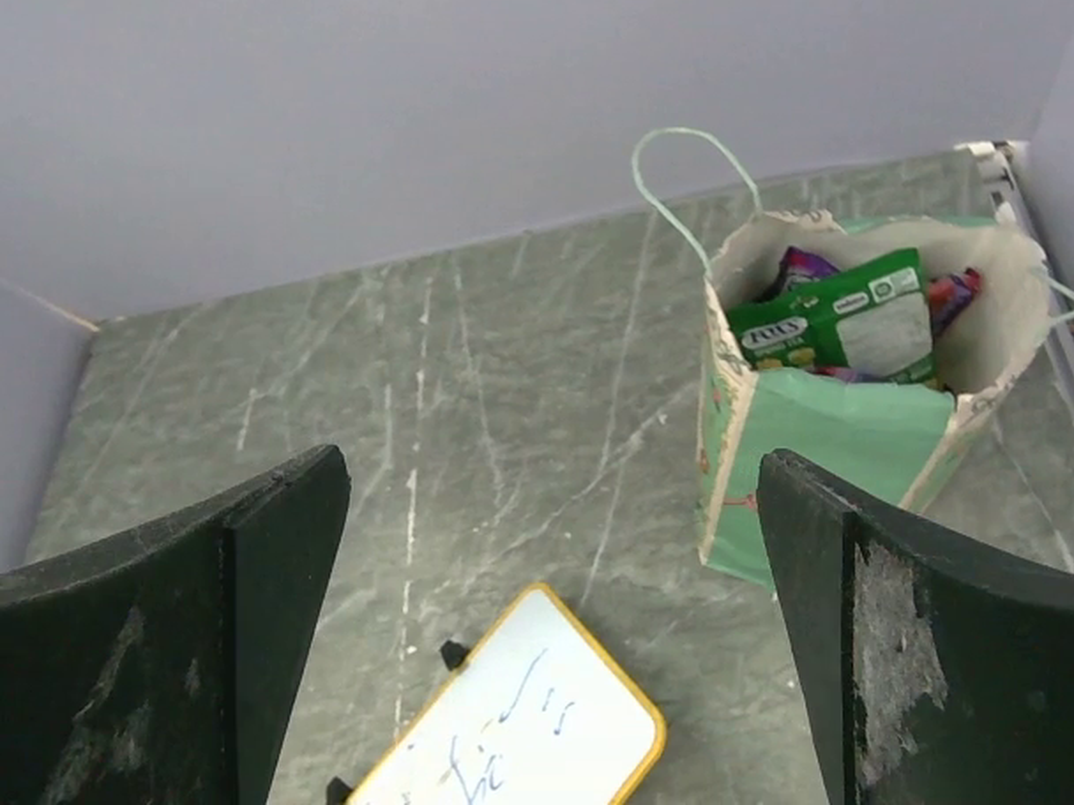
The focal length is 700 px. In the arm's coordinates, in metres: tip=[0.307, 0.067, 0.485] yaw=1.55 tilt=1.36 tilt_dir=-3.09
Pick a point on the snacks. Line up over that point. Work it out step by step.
Snacks: at (839, 320)
Going straight down, the gripper lands at: (740, 651)
Gap right in the picture ≈ 0.099 m
Gap up in the picture ≈ 0.194 m
Picture right, in the arm's axes = (cos(yaw), sin(yaw)) = (cos(1.55), sin(1.55)) = (0.021, 1.000)
Picture up, in the arm's axes = (-sin(yaw), cos(yaw)) = (-1.000, 0.021)
Move = gap right * picture right + gap up * picture up = 0.099 * (0.021, 1.000) + 0.194 * (-1.000, 0.021) = (-0.192, 0.103) m
New position = tip + move = (0.307, 0.067) + (-0.192, 0.103) = (0.115, 0.170) m
Distance to move = sqrt((-0.192)^2 + 0.103^2) = 0.218 m
Already lined up (within 0.02 m)? 0.218 >= 0.02, so no
